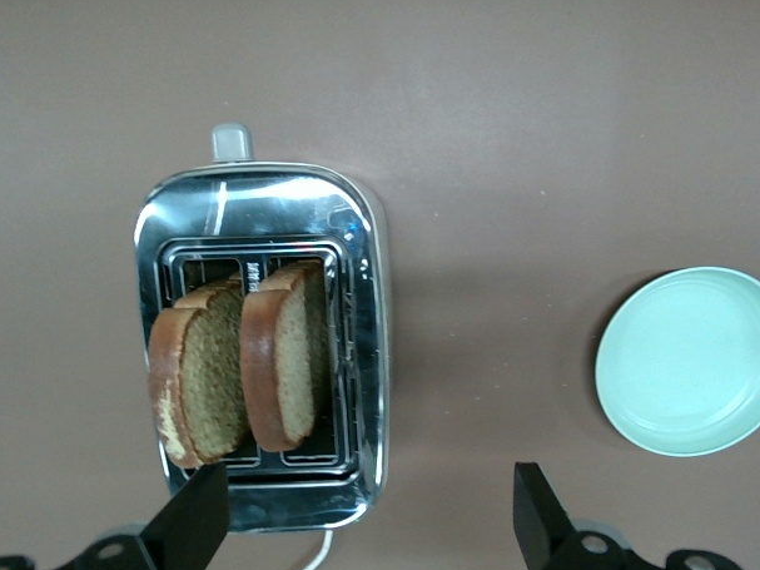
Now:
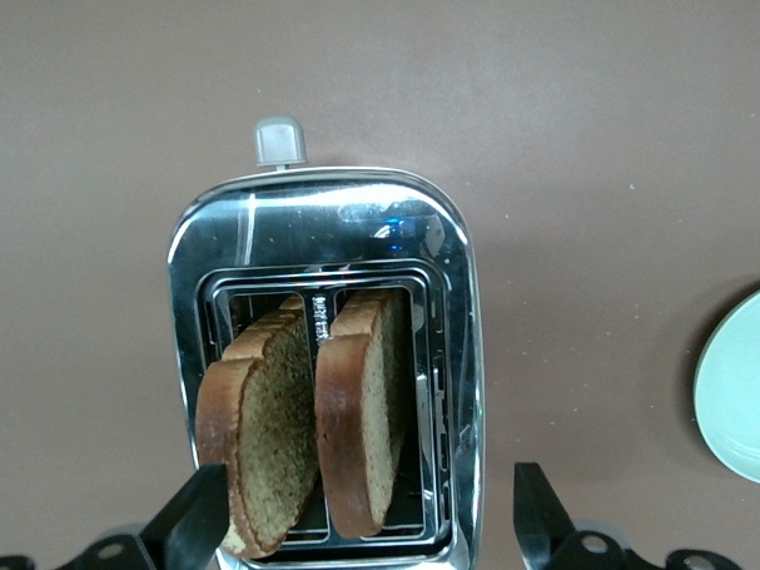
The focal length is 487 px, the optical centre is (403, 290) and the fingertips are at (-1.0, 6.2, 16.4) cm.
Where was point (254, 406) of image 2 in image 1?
[197, 343]
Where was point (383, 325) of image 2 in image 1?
[307, 289]
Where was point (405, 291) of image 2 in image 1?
[321, 260]
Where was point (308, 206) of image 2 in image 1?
[246, 191]
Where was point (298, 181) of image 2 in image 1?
[237, 171]
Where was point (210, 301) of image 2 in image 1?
[168, 264]
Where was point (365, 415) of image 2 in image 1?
[279, 349]
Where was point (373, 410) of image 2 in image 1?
[290, 350]
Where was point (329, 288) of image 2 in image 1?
[261, 256]
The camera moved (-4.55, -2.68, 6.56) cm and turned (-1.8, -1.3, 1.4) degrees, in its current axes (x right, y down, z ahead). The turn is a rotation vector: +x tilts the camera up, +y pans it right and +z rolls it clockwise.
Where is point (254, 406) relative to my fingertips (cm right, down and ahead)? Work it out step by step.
Same point in image 1: (197, 343)
Lens distortion: small
With the camera's turn undone = (197, 343) rotated by (1.8, 1.3, -1.4) degrees = (212, 332)
Disparity in y = 332 − 406 = -74 px
Pixels from centre = 332 − 290 = 42 px
Depth = (focal length × move down − pixels from centre × move ahead) ÷ disparity = (487 × (-2.68) − 42 × 6.56) ÷ (-74) = (-1305.16 − 275.52) ÷ (-74) = -1580.68 ÷ (-74) = 21.4 cm
Right of the camera = (x − centre x) × depth ÷ focal length = (254 − 403) × 21.4 ÷ 487 = -6.5 cm
Down from the camera = (y − centre y) × depth ÷ focal length = (406 − 290) × 21.4 ÷ 487 = 5.1 cm
From the fingertips = (right, down, depth) − fingertips = (-6.5, 5.1, 21.4) − (-1.0, 6.2, 16.4) = (-5.5, -1.1, 5.0) cm
If I closed now, would that point be between the fingertips? no
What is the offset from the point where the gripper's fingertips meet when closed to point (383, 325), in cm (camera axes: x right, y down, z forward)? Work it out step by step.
Same point in image 1: (307, 289)
Lens distortion: small
With the camera's turn undone = (307, 289) rotated by (1.8, 1.3, -1.4) degrees = (318, 276)
Disparity in x = 318 − 383 = -65 px
Pixels from centre = 318 − 403 = -85 px
Depth = (focal length × move right − pixels from centre × move ahead) ÷ disparity = (487 × (-4.55) − (-85) × 6.56) ÷ (-65) = (-2215.85 − (-557.6)) ÷ (-65) = -1658.25 ÷ (-65) = 25.5 cm
Right of the camera = (x − centre x) × depth ÷ focal length = (383 − 403) × 25.5 ÷ 487 = -1.0 cm
Down from the camera = (y − centre y) × depth ÷ focal length = (325 − 290) × 25.5 ÷ 487 = 1.8 cm
From the fingertips = (right, down, depth) − fingertips = (-1.0, 1.8, 25.5) − (-1.0, 6.2, 16.4) = (0.0, -4.4, 9.1) cm
If I closed now, would that point be between the fingertips? no
